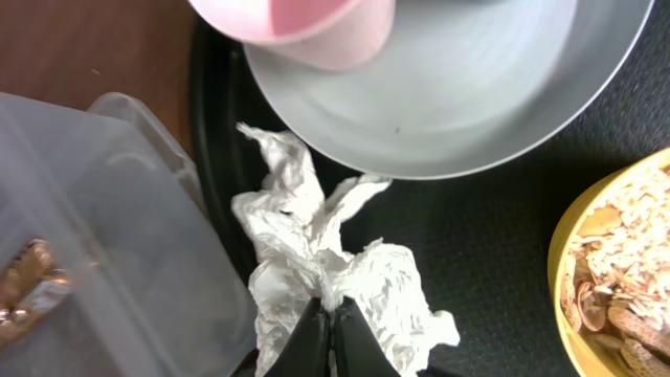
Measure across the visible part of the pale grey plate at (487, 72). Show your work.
Real span ≈ 15.8 cm
Edges: (262, 89), (601, 89)
Apparent span = 601 − 262 = 339 px
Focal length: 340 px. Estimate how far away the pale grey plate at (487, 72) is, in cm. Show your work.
Distance from the camera = focal length × real span / apparent span = 340 × 15.8 / 339 = 15.8 cm
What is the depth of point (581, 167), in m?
0.164
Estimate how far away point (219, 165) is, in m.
0.206
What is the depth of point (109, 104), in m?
0.232
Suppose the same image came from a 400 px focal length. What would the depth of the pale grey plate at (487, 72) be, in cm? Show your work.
Distance from the camera = focal length × real span / apparent span = 400 × 15.8 / 339 = 18.6 cm
